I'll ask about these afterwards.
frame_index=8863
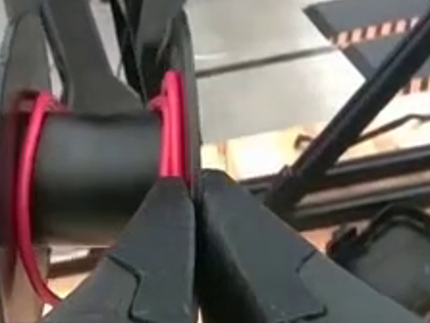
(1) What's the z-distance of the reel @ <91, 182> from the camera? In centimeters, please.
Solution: 11.8 cm
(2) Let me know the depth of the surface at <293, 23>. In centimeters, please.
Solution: 288.1 cm
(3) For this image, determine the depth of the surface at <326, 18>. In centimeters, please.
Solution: 287.7 cm
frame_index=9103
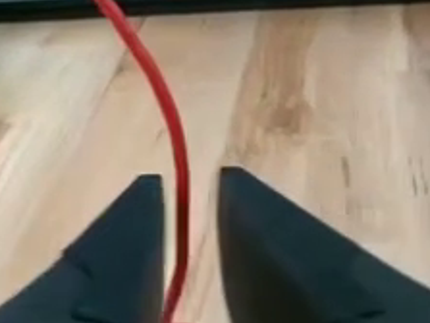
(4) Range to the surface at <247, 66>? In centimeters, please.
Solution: 40.9 cm
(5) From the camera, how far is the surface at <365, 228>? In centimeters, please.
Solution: 29.0 cm
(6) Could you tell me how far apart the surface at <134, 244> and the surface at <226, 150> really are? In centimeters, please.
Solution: 26.9 cm
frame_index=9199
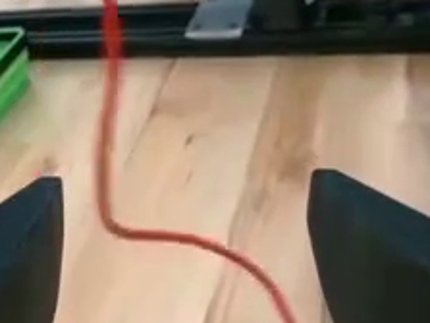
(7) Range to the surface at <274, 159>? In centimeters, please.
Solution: 43.1 cm
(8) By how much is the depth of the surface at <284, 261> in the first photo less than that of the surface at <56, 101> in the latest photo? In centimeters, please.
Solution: 45.5 cm
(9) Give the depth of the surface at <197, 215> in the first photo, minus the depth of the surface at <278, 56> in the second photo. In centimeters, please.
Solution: -32.5 cm
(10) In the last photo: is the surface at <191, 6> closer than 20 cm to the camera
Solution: no
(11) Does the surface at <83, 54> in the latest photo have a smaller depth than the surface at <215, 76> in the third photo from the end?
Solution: yes
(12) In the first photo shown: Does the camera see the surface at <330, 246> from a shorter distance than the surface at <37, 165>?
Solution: no
